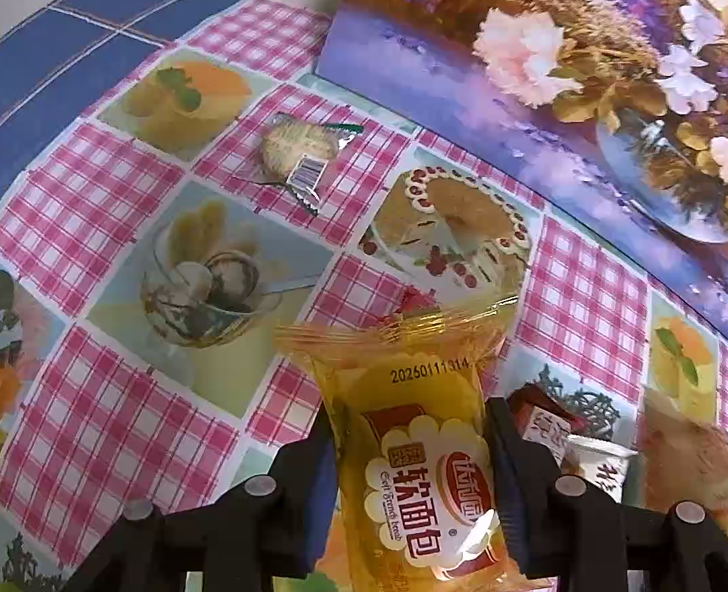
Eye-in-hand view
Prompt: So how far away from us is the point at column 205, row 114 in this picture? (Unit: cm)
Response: ~28.5 centimeters

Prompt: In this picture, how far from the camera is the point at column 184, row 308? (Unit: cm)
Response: ~22.3 centimeters

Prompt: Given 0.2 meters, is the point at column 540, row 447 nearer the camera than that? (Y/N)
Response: Y

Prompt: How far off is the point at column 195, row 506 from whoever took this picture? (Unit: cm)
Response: ~18.0 centimeters

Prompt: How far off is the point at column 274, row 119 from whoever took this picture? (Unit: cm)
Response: ~29.2 centimeters

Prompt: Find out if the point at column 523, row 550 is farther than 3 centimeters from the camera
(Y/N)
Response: Y

